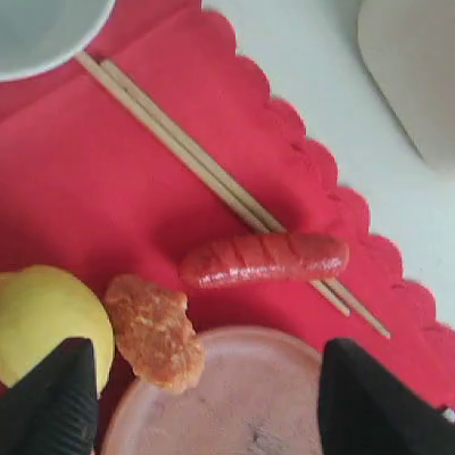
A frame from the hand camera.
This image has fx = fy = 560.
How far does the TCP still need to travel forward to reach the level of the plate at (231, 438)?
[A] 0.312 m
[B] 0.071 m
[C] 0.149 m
C
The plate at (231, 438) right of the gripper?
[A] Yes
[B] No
A
